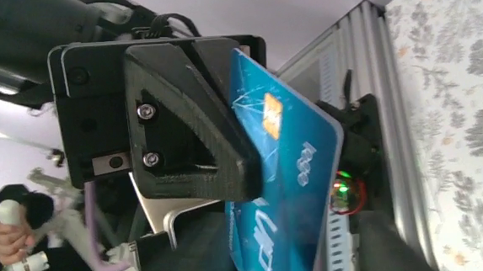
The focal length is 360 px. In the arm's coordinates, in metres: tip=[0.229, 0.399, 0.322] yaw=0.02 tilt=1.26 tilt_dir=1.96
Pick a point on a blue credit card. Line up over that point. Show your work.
Blue credit card: pixel (276, 224)
Going straight down, the gripper lands at: (297, 230)
Gap right in the picture ≈ -0.011 m
Gap up in the picture ≈ 0.004 m
Picture right, in the arm's axes = (cos(yaw), sin(yaw)) = (cos(0.02), sin(0.02)) = (1.000, 0.020)
Picture up, in the arm's axes = (-sin(yaw), cos(yaw)) = (-0.020, 1.000)
Move = gap right × picture right + gap up × picture up = -0.011 × (1.000, 0.020) + 0.004 × (-0.020, 1.000) = (-0.011, 0.004) m
New position = tip + move = (0.229, 0.399) + (-0.011, 0.004) = (0.218, 0.403) m
Length of the move = √((-0.011)² + 0.004²) = 0.012 m
Already lined up (within 0.02 m)? 0.012 < 0.02, so yes
